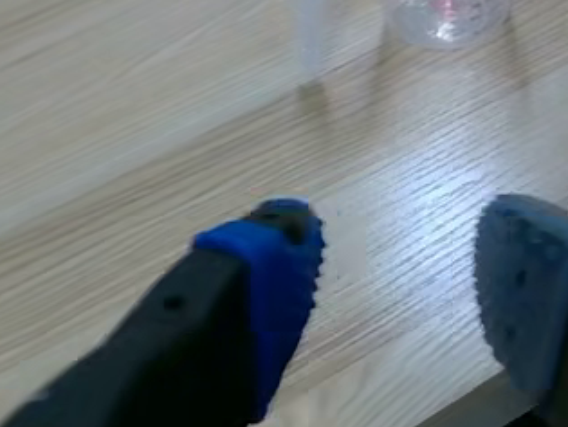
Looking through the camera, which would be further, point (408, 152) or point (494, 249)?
point (408, 152)

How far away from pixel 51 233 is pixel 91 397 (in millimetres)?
312

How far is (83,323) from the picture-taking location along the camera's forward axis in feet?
1.13

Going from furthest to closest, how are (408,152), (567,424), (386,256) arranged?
(408,152)
(386,256)
(567,424)

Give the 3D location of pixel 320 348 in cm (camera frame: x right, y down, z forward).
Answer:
(1.6, 5.9, 31.0)

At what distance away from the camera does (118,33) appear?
0.47 meters

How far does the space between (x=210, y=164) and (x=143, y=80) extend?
0.287ft

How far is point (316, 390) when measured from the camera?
29.9cm

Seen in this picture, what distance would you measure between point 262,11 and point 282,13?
14 millimetres

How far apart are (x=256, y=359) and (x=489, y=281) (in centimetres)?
5.2

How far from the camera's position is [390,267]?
32.5cm

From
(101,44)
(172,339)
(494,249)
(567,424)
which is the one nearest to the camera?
(172,339)

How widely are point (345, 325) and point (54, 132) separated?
0.22 metres

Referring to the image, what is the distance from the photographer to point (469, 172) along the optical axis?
1.138 ft

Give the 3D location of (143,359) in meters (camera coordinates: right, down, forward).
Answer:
(-0.017, 0.018, 0.090)

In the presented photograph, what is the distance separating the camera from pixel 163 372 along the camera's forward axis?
90mm

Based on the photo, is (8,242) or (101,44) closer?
(8,242)

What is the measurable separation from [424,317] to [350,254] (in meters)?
0.05

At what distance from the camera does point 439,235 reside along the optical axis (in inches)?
12.98

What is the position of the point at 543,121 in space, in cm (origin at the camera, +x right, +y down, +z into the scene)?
(13.4, -4.7, 35.5)

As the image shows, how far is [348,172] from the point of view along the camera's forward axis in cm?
36.3

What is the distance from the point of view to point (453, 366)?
29.2cm
